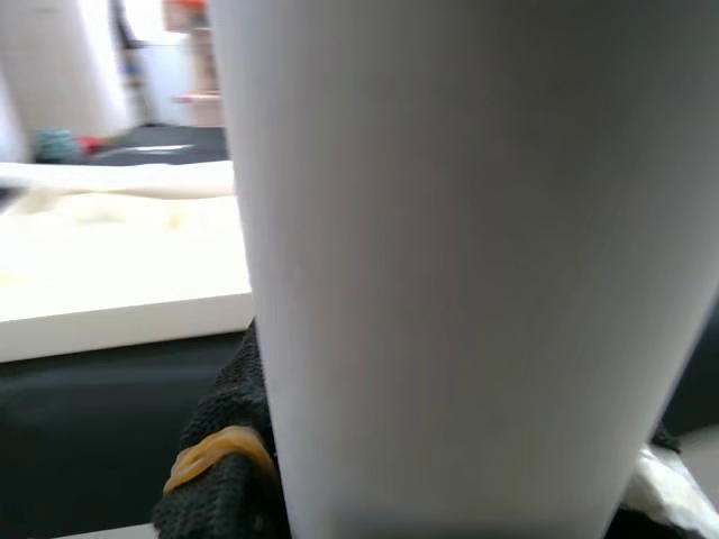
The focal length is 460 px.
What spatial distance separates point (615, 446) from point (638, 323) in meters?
0.019

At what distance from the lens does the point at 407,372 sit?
6.2cm

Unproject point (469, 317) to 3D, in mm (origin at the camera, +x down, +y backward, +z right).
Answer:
(7, -60, 14)

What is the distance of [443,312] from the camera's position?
61 mm

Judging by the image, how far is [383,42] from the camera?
0.202 feet

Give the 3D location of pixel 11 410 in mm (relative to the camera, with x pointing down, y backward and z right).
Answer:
(104, -319, -245)

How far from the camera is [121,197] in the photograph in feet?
1.813

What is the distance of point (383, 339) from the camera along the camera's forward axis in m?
0.062

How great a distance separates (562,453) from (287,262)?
1.93 inches

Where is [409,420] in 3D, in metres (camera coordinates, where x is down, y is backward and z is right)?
(0.023, -0.065, 0.007)

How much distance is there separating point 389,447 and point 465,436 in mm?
12

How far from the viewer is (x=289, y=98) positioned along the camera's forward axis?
2.46 inches

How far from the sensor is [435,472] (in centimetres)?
7.0

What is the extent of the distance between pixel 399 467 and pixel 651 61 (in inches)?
2.69

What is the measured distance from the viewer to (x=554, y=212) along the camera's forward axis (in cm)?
6.0

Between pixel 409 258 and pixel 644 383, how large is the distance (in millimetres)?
39

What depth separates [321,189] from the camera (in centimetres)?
6.4

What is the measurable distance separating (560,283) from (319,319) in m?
0.035
